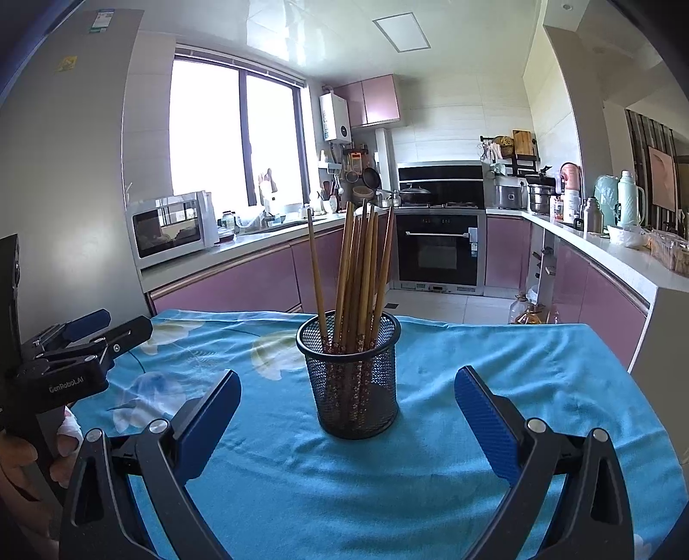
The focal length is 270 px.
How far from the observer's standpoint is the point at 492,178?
216.1 cm

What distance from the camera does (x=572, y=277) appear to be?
2.451 feet

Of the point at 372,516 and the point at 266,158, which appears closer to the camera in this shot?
the point at 372,516

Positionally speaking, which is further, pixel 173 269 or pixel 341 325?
pixel 173 269

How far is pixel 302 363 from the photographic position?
0.350m

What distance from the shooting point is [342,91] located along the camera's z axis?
7.459ft

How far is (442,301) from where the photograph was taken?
2.200 metres

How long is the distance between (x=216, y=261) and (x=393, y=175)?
93.25 inches

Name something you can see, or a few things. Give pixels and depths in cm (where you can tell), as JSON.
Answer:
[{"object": "microwave", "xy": [172, 228], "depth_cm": 84.8}, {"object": "table", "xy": [603, 353]}, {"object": "black mesh cup", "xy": [355, 379]}, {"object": "oven", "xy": [437, 250], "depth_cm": 226.3}, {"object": "blue flowered cloth", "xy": [474, 344], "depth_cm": 33.5}]

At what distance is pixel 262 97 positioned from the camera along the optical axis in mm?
1699

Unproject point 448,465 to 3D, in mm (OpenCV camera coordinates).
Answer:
(85, 139, 175)

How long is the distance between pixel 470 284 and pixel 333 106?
218.0 centimetres

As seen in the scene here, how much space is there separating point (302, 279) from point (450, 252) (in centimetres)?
146.9

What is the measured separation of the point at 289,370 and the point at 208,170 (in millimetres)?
1653

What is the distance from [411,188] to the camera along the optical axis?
7.702 feet

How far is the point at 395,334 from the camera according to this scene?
0.210 metres

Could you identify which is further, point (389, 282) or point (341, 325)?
point (389, 282)

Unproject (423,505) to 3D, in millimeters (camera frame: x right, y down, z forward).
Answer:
(57, 153, 145)
